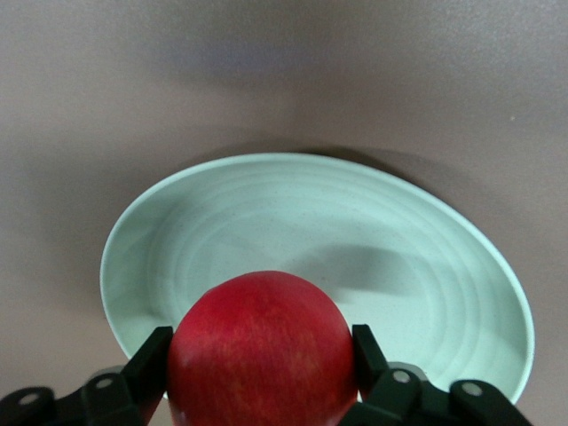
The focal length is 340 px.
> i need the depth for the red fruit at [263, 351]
116 millimeters
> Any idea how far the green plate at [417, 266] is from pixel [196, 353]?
105 millimeters
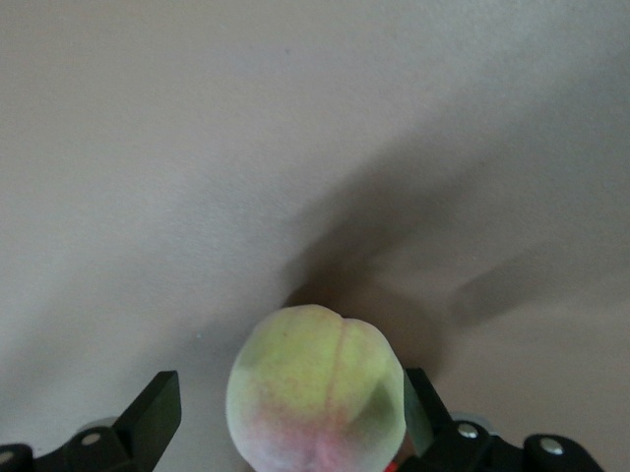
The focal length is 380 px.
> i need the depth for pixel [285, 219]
180 millimeters
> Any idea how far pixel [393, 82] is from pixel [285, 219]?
76 millimeters
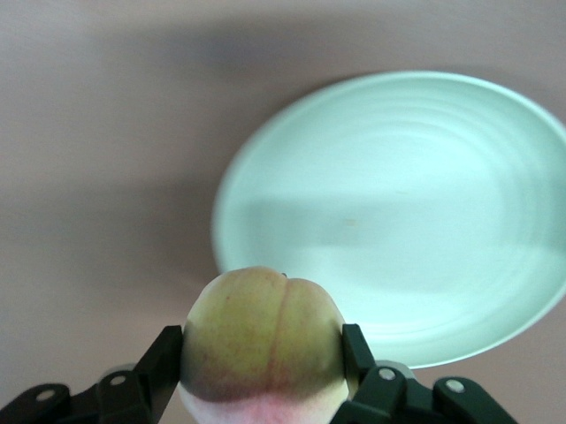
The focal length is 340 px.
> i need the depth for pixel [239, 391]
120 millimeters
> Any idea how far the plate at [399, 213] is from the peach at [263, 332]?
130 millimeters
